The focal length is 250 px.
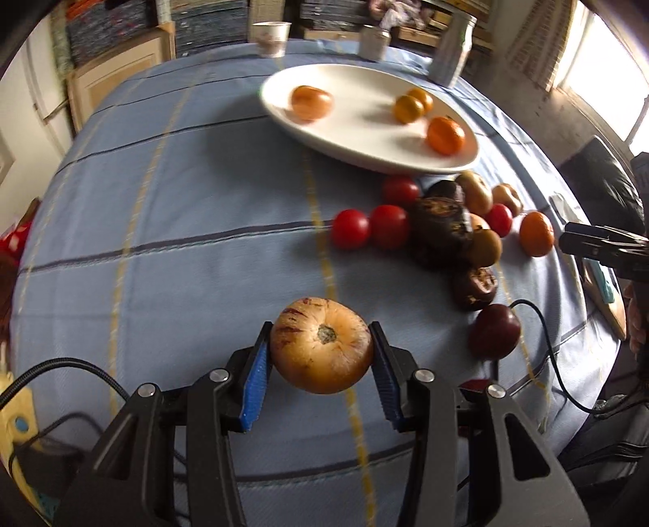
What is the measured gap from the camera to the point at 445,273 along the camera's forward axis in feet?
0.574

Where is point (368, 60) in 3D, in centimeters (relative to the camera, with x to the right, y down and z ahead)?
(10.9, -47.0, 41.4)

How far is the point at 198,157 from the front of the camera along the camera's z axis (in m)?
0.207

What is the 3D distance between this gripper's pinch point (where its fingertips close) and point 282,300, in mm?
36

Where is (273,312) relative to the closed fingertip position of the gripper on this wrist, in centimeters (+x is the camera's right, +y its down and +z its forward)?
(-2.9, -0.7, 1.9)

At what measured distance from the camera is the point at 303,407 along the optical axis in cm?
12.5

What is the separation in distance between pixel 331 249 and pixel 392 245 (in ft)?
0.140

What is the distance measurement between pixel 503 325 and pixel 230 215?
0.208m

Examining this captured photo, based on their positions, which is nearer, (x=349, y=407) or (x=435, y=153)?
(x=349, y=407)

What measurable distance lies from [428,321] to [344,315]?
80mm

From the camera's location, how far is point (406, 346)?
0.147 meters

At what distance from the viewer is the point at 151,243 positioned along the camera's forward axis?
0.527ft

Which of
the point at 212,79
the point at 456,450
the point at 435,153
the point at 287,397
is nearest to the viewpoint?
the point at 456,450

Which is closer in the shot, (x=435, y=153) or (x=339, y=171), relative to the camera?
(x=339, y=171)

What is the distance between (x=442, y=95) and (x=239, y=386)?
559mm

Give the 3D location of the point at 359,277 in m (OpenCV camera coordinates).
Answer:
(0.026, 0.007, 0.166)

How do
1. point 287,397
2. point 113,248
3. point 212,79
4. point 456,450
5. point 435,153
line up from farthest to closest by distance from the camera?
point 212,79 > point 435,153 > point 113,248 > point 287,397 > point 456,450

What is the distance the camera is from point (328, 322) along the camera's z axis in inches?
4.17

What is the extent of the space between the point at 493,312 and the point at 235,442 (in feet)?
0.589

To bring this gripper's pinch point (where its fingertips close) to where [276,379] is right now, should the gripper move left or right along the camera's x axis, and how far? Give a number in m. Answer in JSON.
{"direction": "left", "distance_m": 0.025}

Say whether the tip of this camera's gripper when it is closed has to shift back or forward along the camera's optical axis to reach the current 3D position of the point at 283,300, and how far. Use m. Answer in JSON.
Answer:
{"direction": "forward", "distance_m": 0.023}

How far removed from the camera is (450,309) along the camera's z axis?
0.162 m

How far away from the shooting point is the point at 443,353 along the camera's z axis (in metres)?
0.147

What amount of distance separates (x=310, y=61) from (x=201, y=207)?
1.372ft

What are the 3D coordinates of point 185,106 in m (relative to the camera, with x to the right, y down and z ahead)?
(-0.189, -0.225, 0.257)

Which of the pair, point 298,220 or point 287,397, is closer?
point 287,397

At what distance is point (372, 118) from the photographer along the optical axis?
252mm
